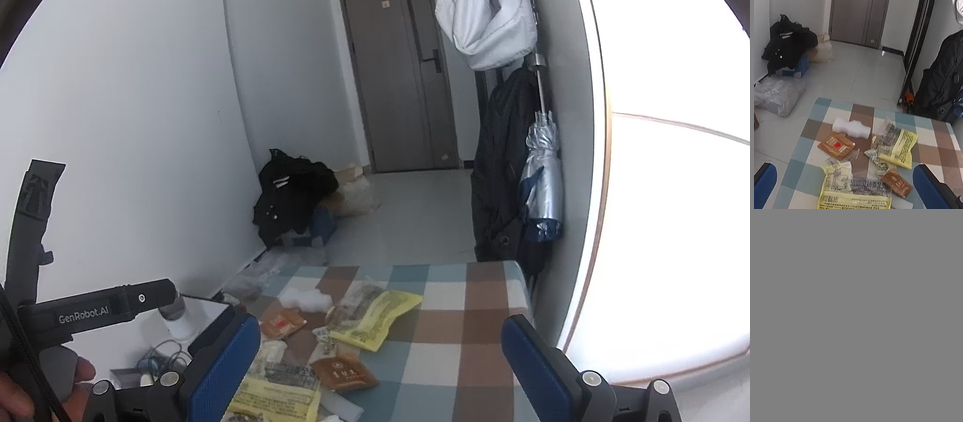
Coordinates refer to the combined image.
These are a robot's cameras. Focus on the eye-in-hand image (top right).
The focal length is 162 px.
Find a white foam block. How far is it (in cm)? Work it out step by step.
Pixel: (852, 129)
Opposite edges: (833, 123), (870, 132)
Span in the image = sqrt((870 - 833)^2 + (132 - 123)^2) = 38 px
Physical span ≈ 9.1 cm
Distance from the camera = focal length * physical span / span in the image = 162 * 9.1 / 38 = 38.8 cm
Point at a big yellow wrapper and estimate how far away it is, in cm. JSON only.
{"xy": [854, 207], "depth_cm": 25.2}
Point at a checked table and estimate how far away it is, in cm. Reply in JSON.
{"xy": [943, 152], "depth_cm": 37.7}
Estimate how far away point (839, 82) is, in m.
1.42
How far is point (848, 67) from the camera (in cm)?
169.1
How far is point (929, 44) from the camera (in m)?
0.96
